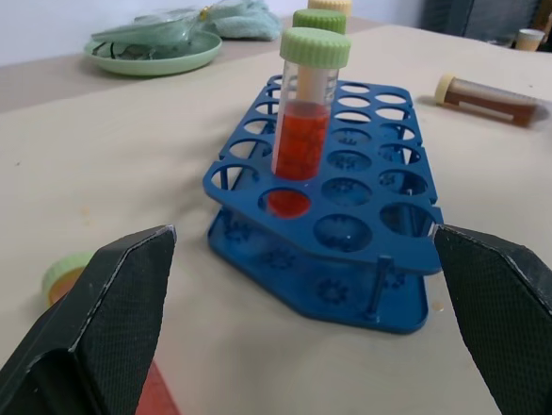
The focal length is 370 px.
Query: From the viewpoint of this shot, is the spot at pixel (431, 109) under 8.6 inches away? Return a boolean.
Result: False
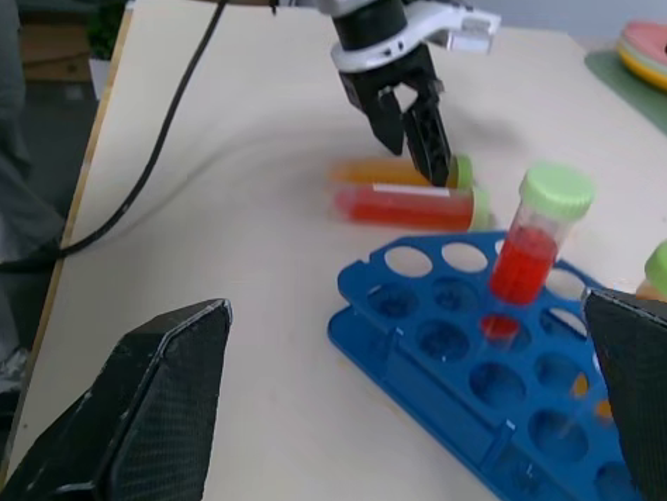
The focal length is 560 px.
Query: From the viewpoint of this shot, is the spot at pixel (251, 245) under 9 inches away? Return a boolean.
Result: False
